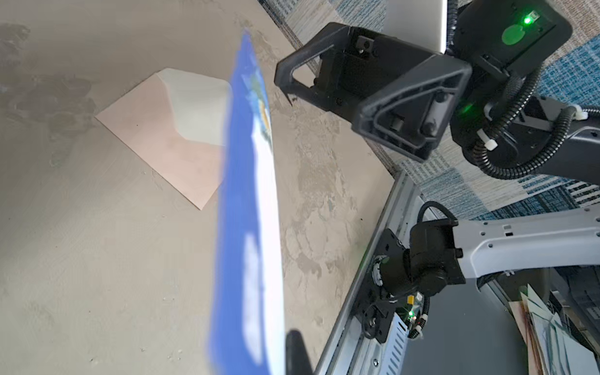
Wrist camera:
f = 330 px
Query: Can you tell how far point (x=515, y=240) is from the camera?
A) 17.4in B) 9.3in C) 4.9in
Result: A) 17.4in
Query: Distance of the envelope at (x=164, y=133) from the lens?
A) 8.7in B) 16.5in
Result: B) 16.5in
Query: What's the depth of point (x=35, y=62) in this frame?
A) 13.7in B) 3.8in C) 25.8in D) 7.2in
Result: A) 13.7in
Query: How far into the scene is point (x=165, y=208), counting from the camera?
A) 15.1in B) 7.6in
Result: A) 15.1in
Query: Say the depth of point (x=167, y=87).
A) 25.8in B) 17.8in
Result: B) 17.8in
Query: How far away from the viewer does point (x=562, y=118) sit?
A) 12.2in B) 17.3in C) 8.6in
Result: A) 12.2in
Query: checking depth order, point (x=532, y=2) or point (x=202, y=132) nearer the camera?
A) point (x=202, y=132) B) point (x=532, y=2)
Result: B) point (x=532, y=2)
